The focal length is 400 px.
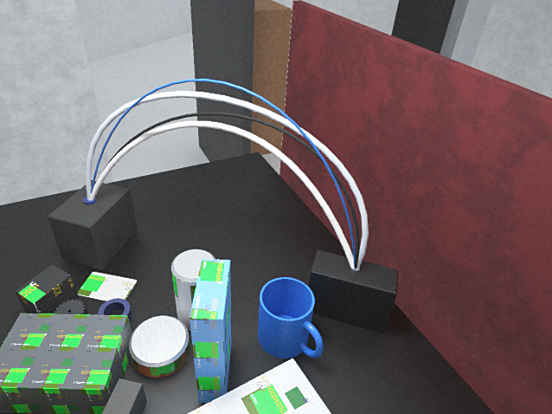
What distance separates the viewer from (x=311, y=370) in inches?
23.56

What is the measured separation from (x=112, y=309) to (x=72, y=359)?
5.50 inches

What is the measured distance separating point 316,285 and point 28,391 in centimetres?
40.8

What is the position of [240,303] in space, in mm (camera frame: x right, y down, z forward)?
(-61, 163, 684)

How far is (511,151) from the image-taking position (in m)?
0.536

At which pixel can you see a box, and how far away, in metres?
[212,328], 0.448 metres

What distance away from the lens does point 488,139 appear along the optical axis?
0.561 m

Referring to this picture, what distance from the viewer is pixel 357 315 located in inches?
25.49

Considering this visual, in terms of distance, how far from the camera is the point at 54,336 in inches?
21.16

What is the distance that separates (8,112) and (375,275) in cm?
149.9

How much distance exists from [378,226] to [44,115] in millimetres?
1370

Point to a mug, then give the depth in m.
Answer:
(287, 331), 0.569 m

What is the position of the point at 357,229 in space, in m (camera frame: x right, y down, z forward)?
(0.115, 0.032, 0.578)

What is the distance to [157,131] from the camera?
0.637 m

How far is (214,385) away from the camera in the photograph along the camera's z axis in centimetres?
52.1

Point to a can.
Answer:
[159,346]

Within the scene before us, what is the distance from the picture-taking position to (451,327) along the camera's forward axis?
0.714 metres
